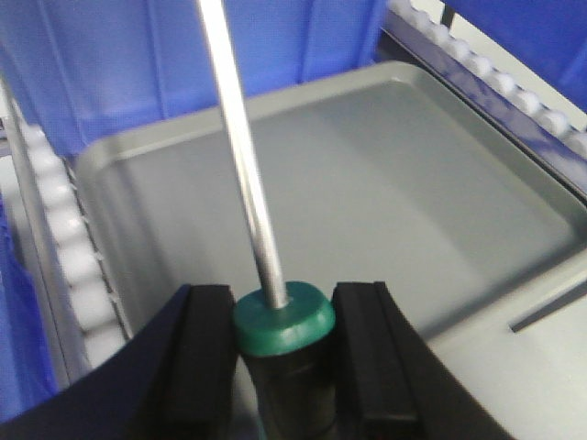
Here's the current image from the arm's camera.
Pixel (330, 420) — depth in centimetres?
10.9cm
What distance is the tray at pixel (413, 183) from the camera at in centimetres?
38.0cm
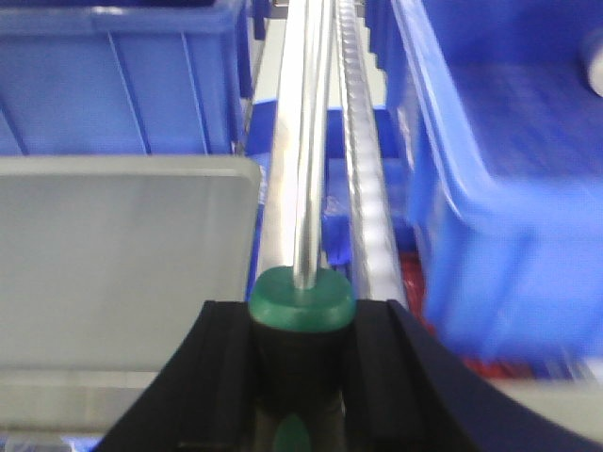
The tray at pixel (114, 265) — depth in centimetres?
40.7cm
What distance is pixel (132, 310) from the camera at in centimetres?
37.1cm
